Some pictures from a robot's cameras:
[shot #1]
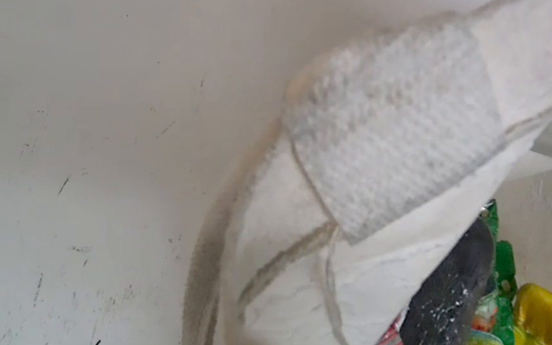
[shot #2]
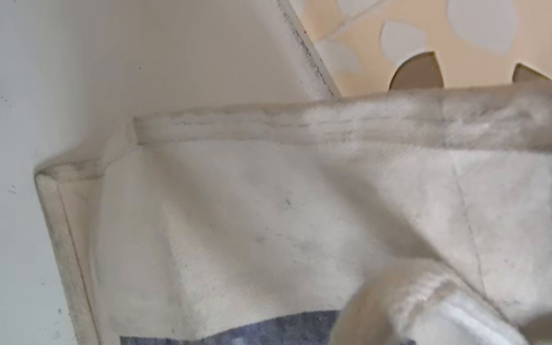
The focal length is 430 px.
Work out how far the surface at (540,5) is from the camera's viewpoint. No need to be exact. Roughly 42 cm.
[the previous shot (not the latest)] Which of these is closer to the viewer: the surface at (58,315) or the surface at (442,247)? The surface at (442,247) is closest.
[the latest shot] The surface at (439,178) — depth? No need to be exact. 12 cm.
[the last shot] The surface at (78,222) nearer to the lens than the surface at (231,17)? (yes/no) Yes.
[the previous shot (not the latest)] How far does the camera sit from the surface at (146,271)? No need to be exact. Around 31 cm.
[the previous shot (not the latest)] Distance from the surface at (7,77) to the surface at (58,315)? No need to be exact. My estimate is 17 cm.
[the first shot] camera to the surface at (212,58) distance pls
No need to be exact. That's 37 cm.
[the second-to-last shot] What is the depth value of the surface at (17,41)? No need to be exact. Roughly 35 cm from the viewpoint.
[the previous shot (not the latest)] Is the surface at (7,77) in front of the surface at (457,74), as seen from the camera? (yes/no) No.
